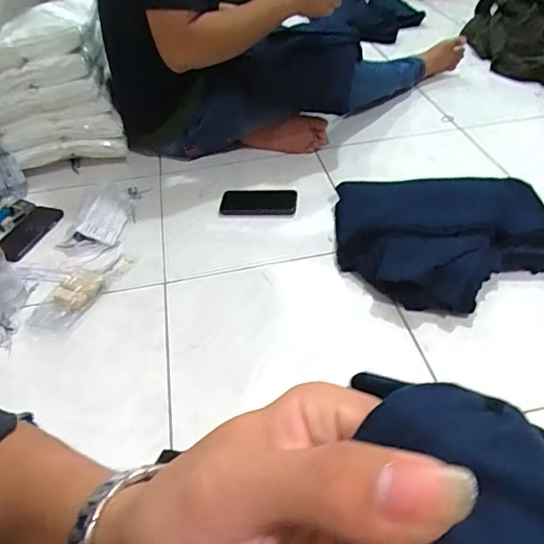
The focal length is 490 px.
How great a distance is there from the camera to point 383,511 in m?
0.112

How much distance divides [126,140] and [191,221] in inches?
11.91

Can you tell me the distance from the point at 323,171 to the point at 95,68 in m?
0.574

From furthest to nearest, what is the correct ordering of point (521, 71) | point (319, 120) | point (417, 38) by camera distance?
point (417, 38)
point (521, 71)
point (319, 120)

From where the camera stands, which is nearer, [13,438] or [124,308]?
[13,438]

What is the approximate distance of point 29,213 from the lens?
1057 mm

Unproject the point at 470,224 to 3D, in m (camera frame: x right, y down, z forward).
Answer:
(0.363, -0.088, 0.885)

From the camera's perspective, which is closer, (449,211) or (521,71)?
(449,211)

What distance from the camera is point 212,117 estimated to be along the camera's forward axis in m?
1.064

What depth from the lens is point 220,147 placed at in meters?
1.196

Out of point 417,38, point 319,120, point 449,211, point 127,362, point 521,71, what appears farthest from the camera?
point 417,38

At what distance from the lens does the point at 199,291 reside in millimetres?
917

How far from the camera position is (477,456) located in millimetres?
117

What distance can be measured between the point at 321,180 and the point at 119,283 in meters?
0.505

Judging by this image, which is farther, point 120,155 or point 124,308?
point 120,155

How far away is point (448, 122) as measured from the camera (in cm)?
128.2

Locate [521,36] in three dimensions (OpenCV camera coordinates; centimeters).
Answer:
(78.8, -74.4, 151.8)

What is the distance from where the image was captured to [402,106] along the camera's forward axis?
135.6 centimetres

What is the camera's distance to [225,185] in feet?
3.639

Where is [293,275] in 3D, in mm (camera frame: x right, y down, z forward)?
(40, 6, 927)

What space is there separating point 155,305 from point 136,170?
20.25 inches

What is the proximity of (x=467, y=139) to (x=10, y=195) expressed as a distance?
3.607ft

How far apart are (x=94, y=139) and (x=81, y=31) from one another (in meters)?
0.231
